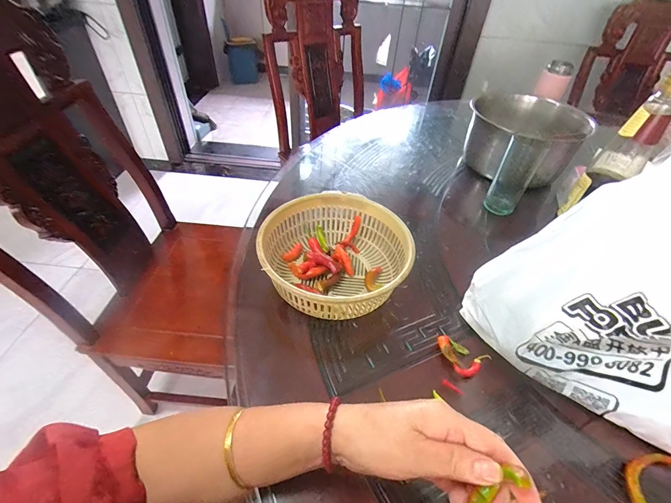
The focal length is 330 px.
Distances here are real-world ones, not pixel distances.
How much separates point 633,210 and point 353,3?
1.386 meters

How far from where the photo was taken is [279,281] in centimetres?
35.7

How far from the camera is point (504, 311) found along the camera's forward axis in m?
0.355

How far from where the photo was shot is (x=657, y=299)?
0.874 feet

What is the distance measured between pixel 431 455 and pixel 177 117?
2.665 metres

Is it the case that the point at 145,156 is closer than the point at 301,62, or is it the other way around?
the point at 301,62

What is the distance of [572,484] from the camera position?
0.313m

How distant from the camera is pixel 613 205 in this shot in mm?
309

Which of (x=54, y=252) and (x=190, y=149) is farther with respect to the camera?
(x=190, y=149)

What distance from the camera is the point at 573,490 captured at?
31.0 centimetres

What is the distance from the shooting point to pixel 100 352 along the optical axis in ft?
2.313

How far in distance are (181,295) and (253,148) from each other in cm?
161.2

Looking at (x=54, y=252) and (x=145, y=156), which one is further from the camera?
(x=145, y=156)

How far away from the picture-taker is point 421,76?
214.4cm

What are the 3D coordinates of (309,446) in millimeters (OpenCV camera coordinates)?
(-19, 144, 240)

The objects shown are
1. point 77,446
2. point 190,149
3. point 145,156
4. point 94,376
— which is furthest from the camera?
point 190,149

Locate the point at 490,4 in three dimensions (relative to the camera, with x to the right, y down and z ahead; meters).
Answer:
(0.710, -1.130, 1.491)

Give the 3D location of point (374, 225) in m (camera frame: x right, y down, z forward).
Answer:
(0.058, -0.038, 0.486)

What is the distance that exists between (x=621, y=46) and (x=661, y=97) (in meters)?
1.343

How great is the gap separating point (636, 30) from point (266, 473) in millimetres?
1947

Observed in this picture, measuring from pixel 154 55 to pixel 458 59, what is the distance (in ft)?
5.517

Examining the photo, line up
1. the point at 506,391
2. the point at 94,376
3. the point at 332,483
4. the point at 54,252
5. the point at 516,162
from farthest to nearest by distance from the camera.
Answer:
the point at 54,252
the point at 94,376
the point at 516,162
the point at 506,391
the point at 332,483

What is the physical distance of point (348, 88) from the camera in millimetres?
1844
